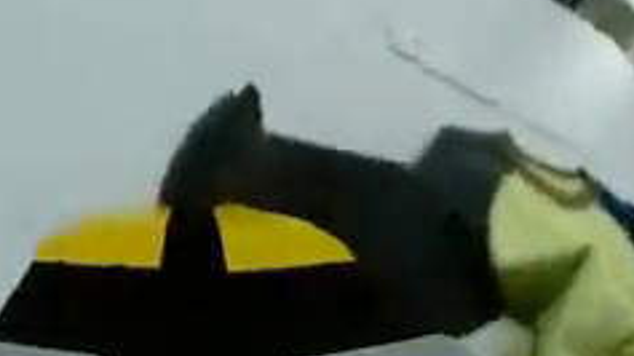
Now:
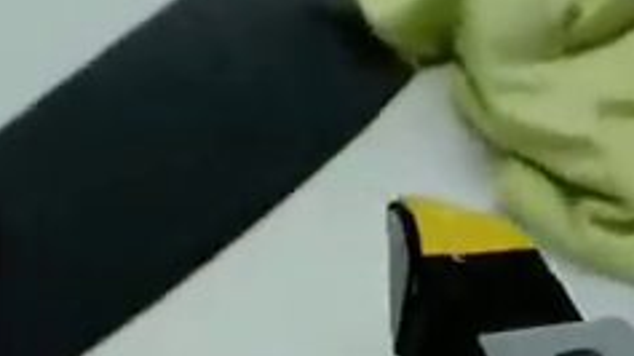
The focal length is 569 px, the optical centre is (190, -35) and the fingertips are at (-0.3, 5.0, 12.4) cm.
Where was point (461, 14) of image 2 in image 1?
[561, 292]
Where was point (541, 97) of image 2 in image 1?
out of view
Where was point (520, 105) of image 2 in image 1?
out of view
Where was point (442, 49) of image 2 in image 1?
[529, 312]
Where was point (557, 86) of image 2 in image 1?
out of view
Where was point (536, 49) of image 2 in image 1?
[590, 352]
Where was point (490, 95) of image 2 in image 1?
out of view
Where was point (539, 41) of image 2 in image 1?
[596, 347]
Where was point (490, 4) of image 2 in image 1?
[585, 295]
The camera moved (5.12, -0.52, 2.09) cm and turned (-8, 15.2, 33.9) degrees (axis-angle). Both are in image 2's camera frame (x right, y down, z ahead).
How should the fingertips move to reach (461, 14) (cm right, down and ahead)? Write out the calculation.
Same point in image 1: (561, 292)
Lens distortion: too large to triangulate
Depth ≈ 26.3 cm
Right of the camera ≈ 13.6 cm
Down from the camera ≈ 2.5 cm
Offset = (right, down, depth) − fingertips = (13.6, 2.5, 26.3) − (-0.3, 5.0, 12.4) = (13.9, -2.5, 13.9) cm
If I closed now, would that point be between the fingertips? no
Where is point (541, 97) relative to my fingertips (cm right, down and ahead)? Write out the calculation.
Same point in image 1: out of view, so can't triangulate
Depth ≈ 23.2 cm
Right of the camera ≈ 17.0 cm
Down from the camera ≈ 6.4 cm
Offset = (right, down, depth) − fingertips = (17.0, 6.4, 23.2) − (-0.3, 5.0, 12.4) = (17.3, 1.4, 10.8) cm
If I closed now, would that point be between the fingertips? no
